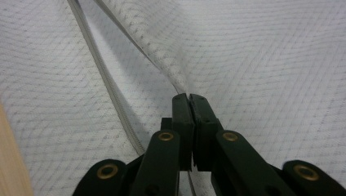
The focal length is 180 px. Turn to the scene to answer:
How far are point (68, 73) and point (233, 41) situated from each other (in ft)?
0.46

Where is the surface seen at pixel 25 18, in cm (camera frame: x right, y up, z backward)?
(-13.2, 7.1, -15.7)

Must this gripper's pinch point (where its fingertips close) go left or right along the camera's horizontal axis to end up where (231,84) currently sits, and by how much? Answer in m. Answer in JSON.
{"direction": "right", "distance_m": 0.037}

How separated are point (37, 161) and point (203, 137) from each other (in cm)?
12.1

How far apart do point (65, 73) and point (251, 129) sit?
14.5 centimetres

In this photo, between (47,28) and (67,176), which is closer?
(67,176)

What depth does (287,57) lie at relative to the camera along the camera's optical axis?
0.17m

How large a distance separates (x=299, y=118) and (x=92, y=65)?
18.1 centimetres

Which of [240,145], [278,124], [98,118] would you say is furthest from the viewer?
[278,124]

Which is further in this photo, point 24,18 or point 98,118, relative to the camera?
point 24,18

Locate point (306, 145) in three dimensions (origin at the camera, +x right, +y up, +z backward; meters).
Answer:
(0.111, -0.040, -0.146)

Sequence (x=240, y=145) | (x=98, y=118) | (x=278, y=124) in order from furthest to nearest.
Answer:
(x=278, y=124) > (x=98, y=118) > (x=240, y=145)

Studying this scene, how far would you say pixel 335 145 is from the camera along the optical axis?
5.62 inches

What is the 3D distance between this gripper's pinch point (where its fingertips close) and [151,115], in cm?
2.6

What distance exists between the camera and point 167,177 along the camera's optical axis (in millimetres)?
52

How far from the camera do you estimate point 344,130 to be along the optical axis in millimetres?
145

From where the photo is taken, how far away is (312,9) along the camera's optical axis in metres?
0.18

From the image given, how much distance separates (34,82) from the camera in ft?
0.44

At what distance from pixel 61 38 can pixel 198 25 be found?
12.1cm

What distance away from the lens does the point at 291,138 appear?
0.490ft

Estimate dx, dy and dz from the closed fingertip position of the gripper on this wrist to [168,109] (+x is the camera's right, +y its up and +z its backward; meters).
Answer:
(-0.012, -0.002, -0.010)

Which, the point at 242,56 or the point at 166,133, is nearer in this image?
the point at 166,133

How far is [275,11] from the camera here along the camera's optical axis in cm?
18.3

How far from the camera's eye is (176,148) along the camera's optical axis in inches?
2.49

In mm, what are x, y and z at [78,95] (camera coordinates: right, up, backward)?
(-68, 2, -128)

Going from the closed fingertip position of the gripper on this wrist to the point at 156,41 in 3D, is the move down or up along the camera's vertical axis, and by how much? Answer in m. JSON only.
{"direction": "up", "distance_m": 0.049}

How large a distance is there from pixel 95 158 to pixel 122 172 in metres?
0.06
